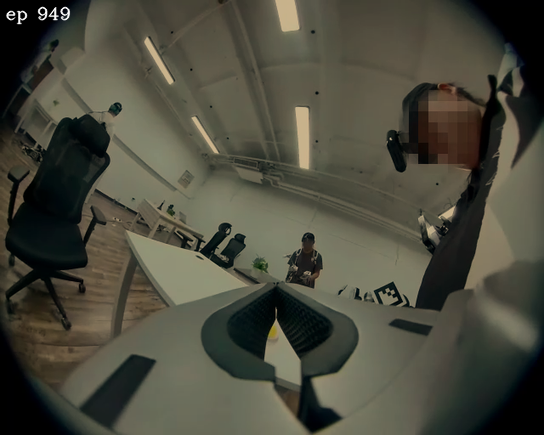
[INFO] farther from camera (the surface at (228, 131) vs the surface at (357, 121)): the surface at (228, 131)
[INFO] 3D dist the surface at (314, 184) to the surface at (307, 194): 0.7 m
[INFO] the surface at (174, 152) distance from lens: 3.4 m
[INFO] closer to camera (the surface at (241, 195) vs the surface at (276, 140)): the surface at (276, 140)
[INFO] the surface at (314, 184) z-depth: 3.6 m
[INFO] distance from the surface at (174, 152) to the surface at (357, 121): 5.3 m
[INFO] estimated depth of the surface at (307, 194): 3.2 m
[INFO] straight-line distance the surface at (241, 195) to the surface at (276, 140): 2.1 m
